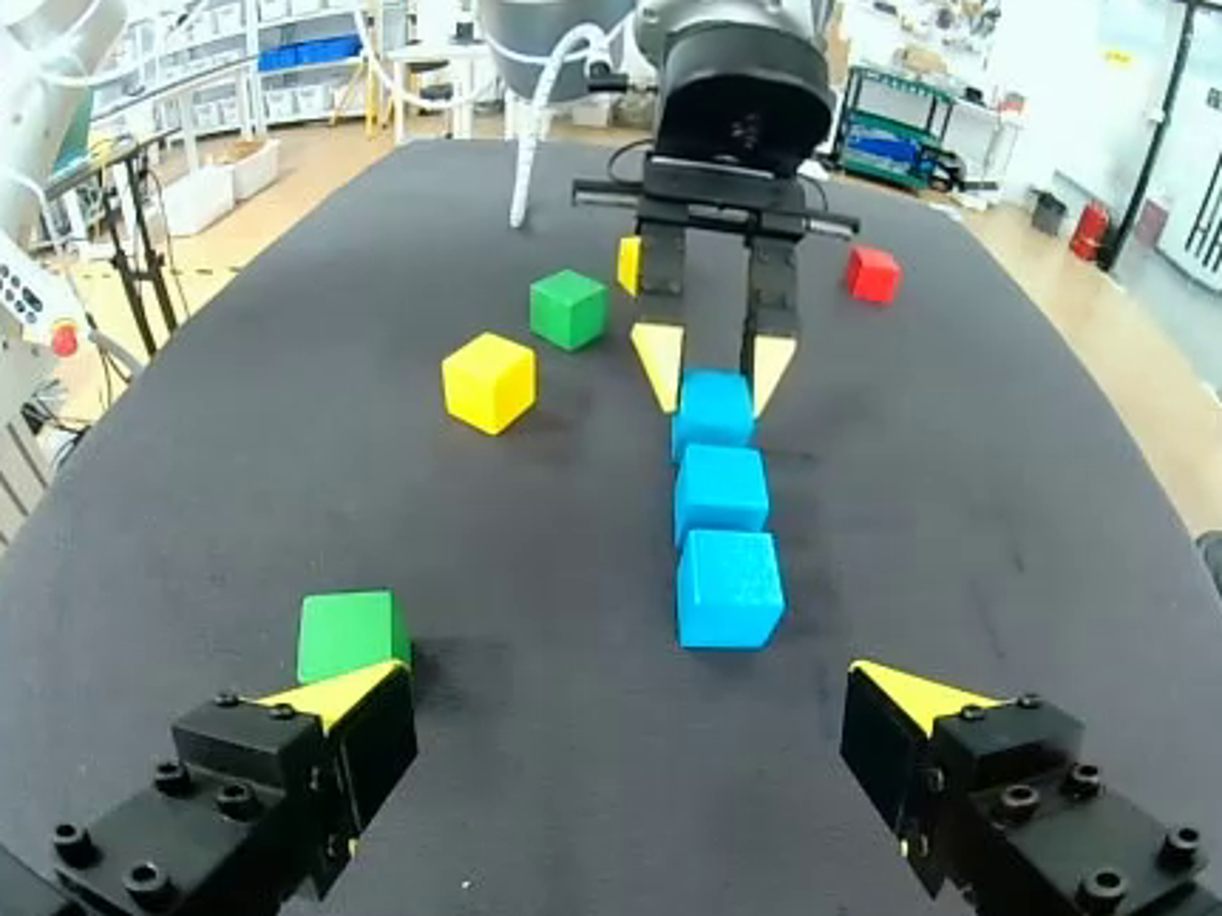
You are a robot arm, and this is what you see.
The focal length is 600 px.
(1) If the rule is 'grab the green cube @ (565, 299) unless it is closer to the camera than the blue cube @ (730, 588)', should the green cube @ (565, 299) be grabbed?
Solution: Yes.
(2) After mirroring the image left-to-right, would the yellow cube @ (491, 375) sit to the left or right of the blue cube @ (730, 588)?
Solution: Right.
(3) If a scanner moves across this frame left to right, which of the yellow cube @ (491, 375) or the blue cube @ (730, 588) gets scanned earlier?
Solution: The yellow cube.
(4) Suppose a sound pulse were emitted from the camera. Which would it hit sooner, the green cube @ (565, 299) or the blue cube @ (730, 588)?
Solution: The blue cube.
